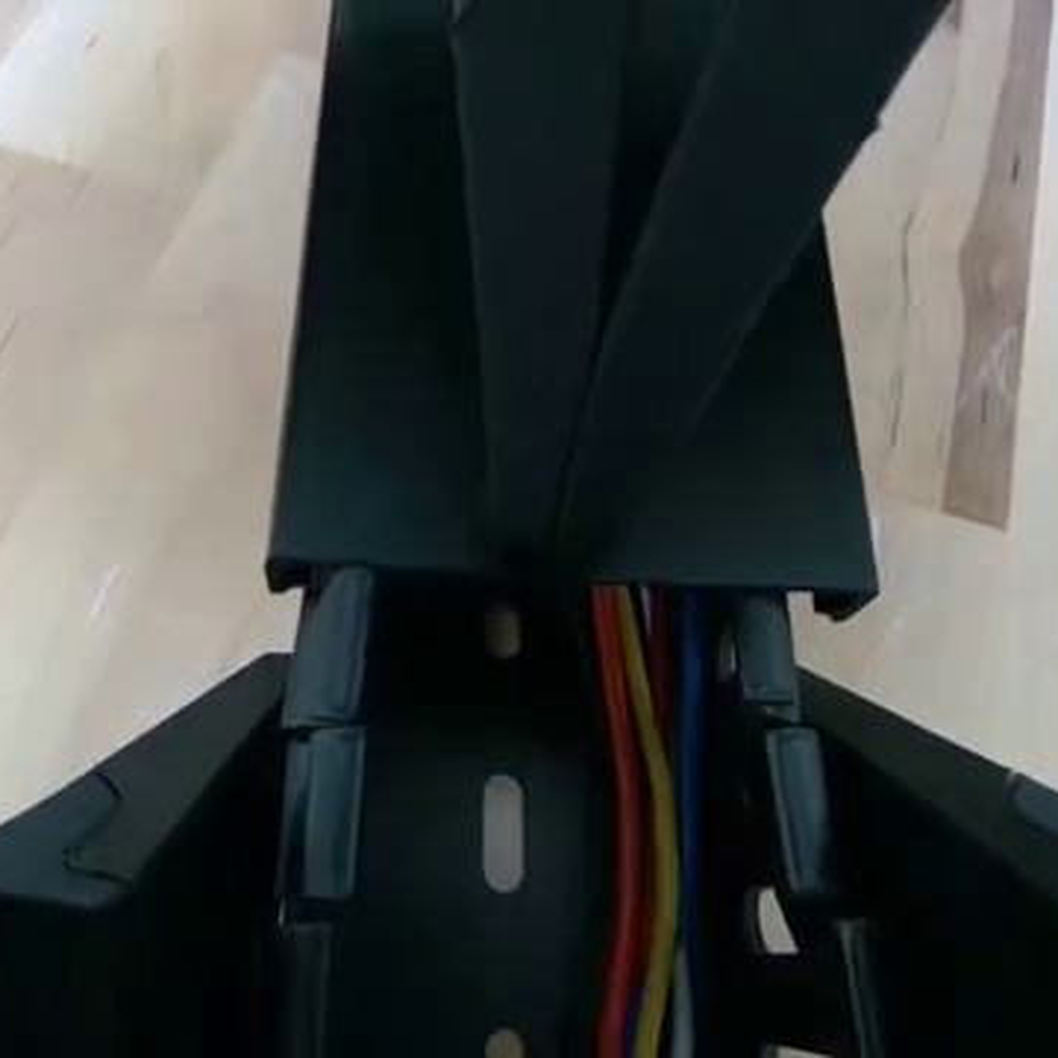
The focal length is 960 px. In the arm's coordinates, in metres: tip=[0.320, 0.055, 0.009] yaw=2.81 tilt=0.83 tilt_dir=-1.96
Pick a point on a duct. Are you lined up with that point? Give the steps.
Duct: pixel (571, 351)
Where the gripper would land if lowered vertically: (533, 702)
Gap right in the image ≈ -0.003 m
Gap up in the image ≈ 0.012 m
Image right, in the arm's axes = (cos(yaw), sin(yaw)) = (cos(2.81), sin(2.81)) = (-0.946, 0.326)
Image up, in the arm's axes = (-sin(yaw), cos(yaw)) = (-0.326, -0.946)
Move = gap right * image right + gap up * image up = -0.003 * (-0.946, 0.326) + 0.012 * (-0.326, -0.946) = (-0.001, -0.012) m
Target = tip + move = (0.320, 0.055) + (-0.001, -0.012) = (0.319, 0.043) m
Distance to move = sqrt((-0.001)^2 + (-0.012)^2) = 0.012 m
Lined up (within 0.02 m)? 0.012 < 0.02, so yes
